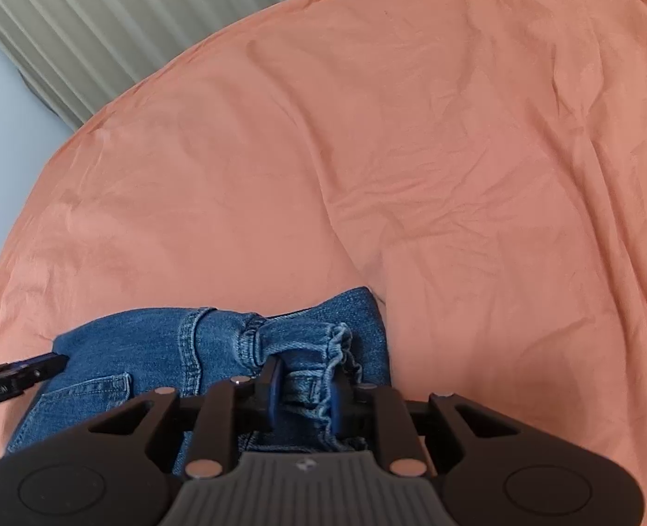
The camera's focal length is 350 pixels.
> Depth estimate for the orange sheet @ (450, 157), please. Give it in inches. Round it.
8 inches.
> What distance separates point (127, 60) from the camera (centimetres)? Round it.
104 centimetres.
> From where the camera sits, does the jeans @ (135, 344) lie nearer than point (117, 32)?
Yes.
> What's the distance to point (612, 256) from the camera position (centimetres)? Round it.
12 centimetres.
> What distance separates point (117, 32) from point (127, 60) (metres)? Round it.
0.14 metres.
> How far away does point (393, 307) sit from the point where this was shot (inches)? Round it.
6 inches.
